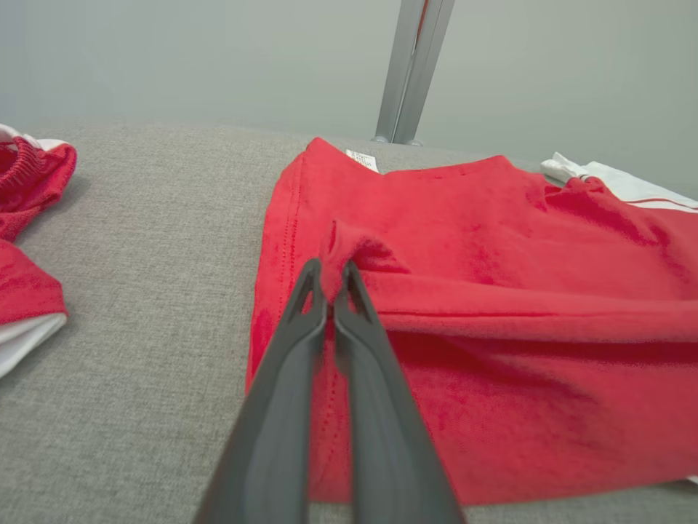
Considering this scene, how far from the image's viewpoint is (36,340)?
13.1cm

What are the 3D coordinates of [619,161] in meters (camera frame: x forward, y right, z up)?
(0.688, 0.508, 0.189)

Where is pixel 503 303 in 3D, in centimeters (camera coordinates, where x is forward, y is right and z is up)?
(11.8, 4.9, -1.3)

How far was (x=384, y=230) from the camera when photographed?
0.712ft

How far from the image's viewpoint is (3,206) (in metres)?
0.173

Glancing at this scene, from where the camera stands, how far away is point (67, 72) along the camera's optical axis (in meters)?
0.547

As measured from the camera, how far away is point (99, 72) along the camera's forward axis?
54.9cm

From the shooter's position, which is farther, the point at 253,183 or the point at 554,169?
the point at 554,169

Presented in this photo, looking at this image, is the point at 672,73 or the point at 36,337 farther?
the point at 672,73

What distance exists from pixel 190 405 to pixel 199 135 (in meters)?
0.250

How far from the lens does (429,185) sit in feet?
0.856

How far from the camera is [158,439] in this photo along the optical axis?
0.124m

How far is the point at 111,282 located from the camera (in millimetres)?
167

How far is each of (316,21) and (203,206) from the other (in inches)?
17.67

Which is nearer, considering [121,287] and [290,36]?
[121,287]

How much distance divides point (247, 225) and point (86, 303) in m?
0.094
